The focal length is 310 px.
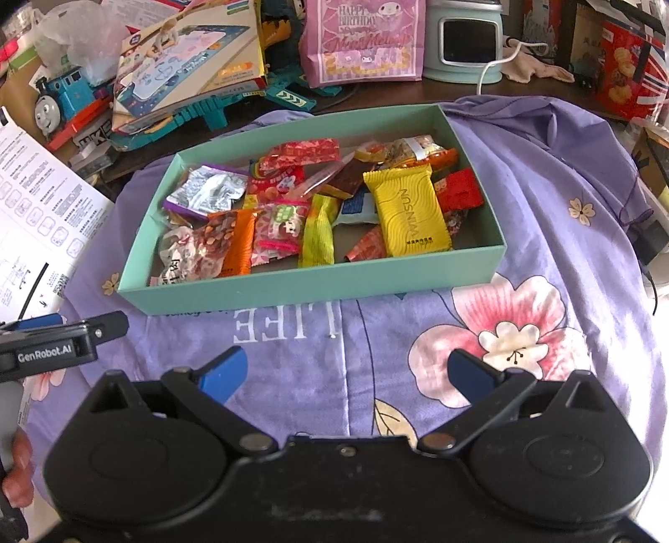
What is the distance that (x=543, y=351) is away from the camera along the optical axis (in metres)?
0.232

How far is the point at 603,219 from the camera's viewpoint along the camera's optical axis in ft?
0.947

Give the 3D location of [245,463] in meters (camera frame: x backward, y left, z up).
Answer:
(-0.048, 0.019, -0.035)

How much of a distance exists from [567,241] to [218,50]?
0.603 metres

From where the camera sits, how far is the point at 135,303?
28.6cm

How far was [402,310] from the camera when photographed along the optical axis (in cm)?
27.5

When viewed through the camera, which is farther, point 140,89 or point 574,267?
point 140,89

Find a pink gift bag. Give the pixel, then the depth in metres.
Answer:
(363, 37), 0.395 metres

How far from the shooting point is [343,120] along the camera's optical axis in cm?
37.5

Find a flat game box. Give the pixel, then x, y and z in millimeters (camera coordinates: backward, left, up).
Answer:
[188, 58], at (-399, 284, 392)

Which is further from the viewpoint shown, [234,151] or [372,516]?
[234,151]

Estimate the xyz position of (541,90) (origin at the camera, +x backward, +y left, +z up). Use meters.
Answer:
(-0.456, -0.401, 0.382)

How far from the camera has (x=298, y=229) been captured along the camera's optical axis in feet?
1.019

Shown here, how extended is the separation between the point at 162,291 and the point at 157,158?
1.302 feet

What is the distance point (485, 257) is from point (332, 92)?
42.5 centimetres

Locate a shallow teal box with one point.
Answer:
[317, 284]

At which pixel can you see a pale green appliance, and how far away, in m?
(464,42), 0.410 m

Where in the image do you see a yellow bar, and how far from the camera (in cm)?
[407, 215], 28.1 cm

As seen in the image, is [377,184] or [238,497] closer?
[238,497]

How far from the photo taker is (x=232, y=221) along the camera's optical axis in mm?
321

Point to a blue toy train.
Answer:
(62, 100)

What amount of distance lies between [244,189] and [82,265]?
32.9 centimetres

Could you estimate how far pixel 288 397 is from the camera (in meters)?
0.248
